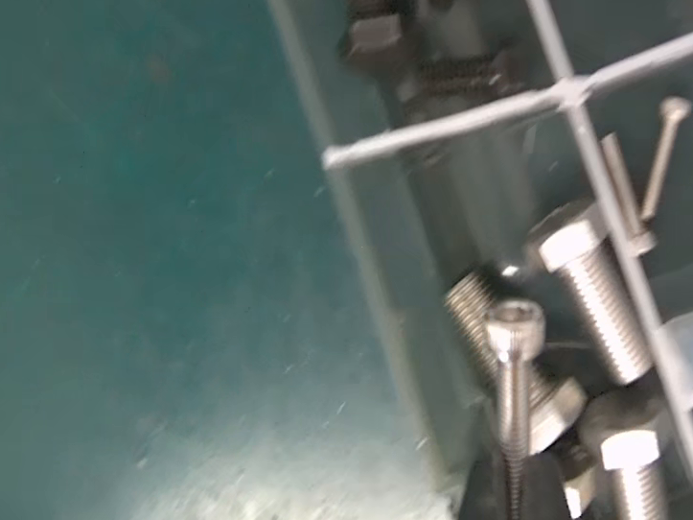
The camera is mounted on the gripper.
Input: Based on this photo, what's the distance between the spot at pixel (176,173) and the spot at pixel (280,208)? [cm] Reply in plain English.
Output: roughly 3.9 centimeters
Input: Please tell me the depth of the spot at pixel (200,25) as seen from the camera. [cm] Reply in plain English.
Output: Looks like 23.2 centimeters.
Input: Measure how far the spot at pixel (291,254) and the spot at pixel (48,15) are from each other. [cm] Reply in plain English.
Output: Around 11.9 centimeters.
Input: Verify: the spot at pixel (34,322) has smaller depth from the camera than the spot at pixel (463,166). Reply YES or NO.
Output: NO
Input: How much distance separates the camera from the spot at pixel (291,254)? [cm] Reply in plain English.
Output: The camera is 23.4 centimeters from the spot at pixel (291,254).
